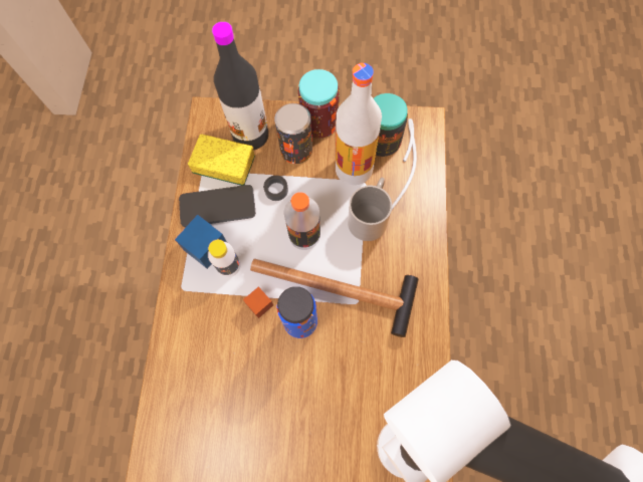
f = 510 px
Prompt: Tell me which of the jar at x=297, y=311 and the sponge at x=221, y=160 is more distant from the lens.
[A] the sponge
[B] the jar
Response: [A] the sponge

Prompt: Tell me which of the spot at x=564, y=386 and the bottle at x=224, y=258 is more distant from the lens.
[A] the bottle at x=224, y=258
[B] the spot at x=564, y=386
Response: [B] the spot at x=564, y=386

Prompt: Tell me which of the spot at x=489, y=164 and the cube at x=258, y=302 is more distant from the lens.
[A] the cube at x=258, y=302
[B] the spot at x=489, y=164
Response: [B] the spot at x=489, y=164

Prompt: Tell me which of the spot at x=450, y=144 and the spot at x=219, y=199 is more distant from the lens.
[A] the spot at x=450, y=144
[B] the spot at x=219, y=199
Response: [A] the spot at x=450, y=144

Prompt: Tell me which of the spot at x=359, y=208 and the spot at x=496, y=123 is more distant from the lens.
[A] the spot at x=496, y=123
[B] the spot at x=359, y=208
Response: [A] the spot at x=496, y=123

